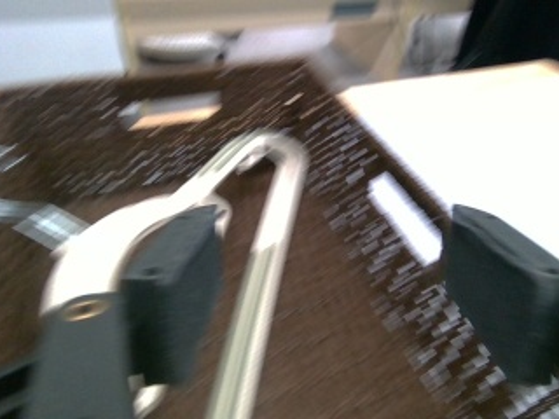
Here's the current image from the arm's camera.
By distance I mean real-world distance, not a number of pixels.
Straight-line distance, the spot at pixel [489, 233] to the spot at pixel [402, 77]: two thousand six millimetres.
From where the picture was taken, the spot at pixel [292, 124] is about three hundred ninety-five millimetres away.
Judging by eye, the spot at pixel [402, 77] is one thousand eight hundred eighty-four millimetres from the camera.
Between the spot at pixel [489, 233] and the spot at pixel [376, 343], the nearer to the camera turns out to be the spot at pixel [489, 233].
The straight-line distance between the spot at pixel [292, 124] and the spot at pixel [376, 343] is two hundred twenty-nine millimetres.
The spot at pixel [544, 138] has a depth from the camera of four hundred ninety-three millimetres.
